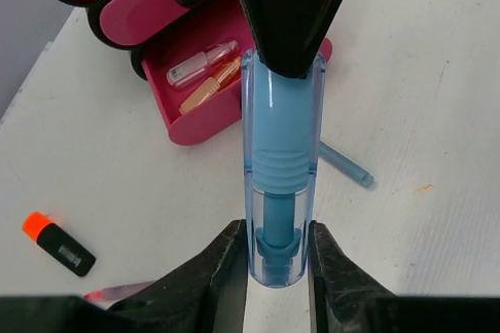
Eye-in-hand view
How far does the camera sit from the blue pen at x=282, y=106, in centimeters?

12.8 centimeters.

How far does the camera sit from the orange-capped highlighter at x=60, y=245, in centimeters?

41.2 centimeters.

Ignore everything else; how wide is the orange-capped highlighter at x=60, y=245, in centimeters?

2.6 centimeters.

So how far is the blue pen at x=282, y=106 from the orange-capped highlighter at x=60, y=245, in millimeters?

379 millimeters.

